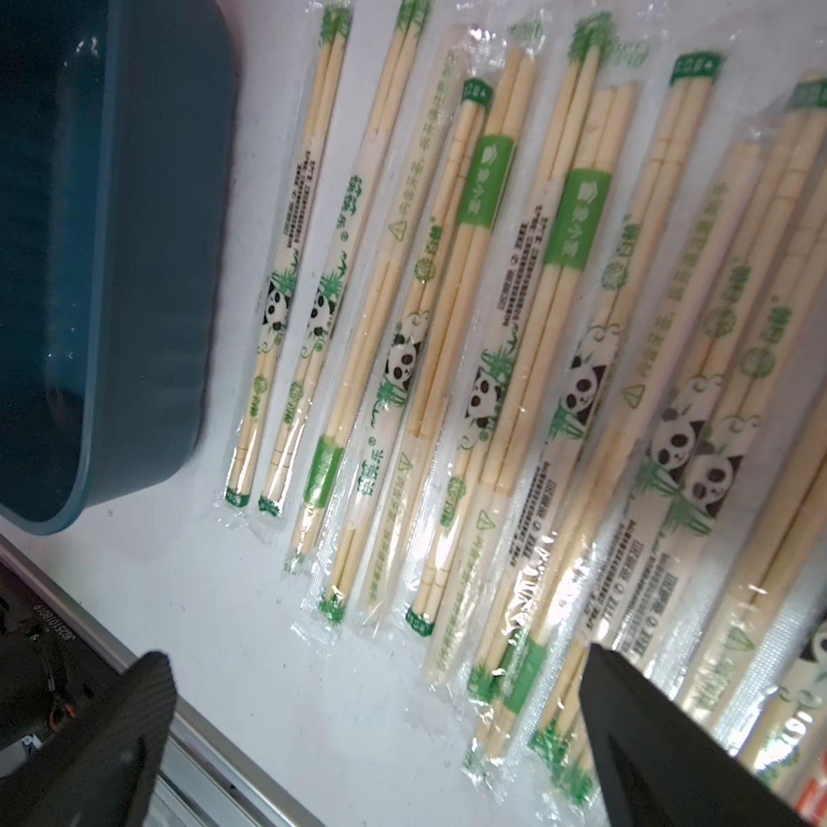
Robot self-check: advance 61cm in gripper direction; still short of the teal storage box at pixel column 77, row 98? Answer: no
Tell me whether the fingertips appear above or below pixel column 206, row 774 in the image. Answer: above
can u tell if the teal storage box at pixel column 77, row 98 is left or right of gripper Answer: left
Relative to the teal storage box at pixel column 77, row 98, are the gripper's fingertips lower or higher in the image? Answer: lower
